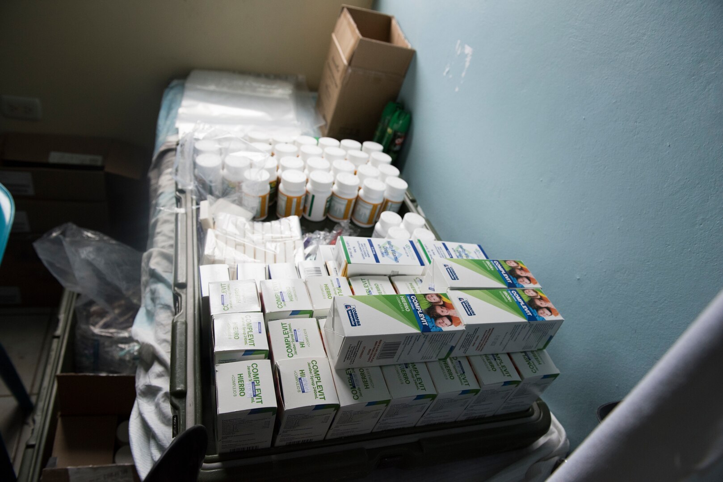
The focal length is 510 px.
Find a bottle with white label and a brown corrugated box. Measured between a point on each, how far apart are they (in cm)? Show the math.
Bottle with white label: at (318, 195), depth ~ 79.7 cm
Brown corrugated box: at (361, 73), depth ~ 99.2 cm
Offset in the image plane ~ 26.6 cm
Depth offset = 99.2 - 79.7 = 19.5 cm
Straight-line distance = sqrt(offset in the image plane**2 + depth offset**2) = sqrt(26.6**2 + 19.5**2) = 33.0 cm
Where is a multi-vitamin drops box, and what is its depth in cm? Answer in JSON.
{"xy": [390, 330], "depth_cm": 50.7}
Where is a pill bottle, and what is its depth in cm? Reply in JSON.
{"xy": [256, 192], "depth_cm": 77.6}
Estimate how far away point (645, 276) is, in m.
0.533
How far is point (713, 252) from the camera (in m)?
0.477
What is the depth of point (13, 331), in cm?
109.6
